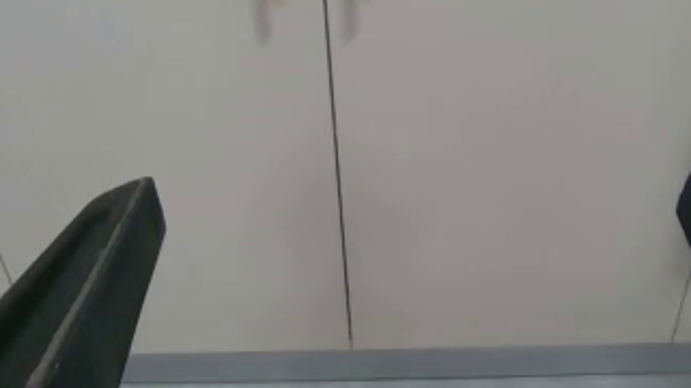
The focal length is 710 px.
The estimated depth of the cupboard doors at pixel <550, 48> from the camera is 26.2 in.
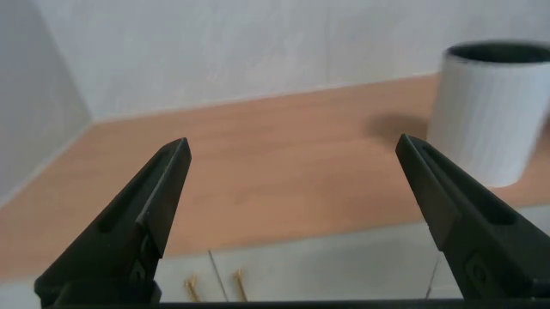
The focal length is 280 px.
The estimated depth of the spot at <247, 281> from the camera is 18.0 in.
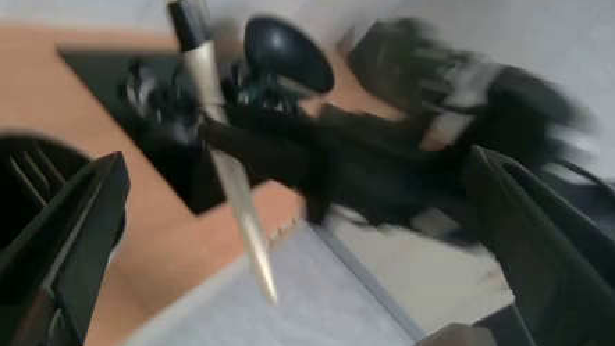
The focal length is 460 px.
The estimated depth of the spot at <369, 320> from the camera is 91.1 in.
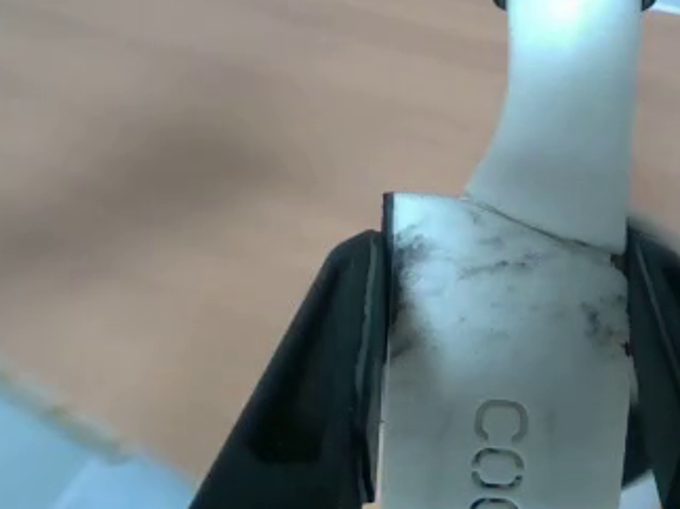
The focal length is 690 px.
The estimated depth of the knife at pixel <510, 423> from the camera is 5.3 in.
